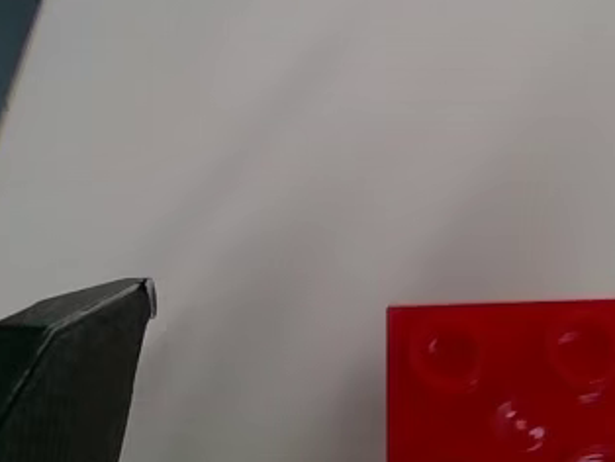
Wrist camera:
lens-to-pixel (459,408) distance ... 8.8cm
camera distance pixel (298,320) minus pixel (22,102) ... -4.3cm
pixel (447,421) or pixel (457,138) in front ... pixel (447,421)
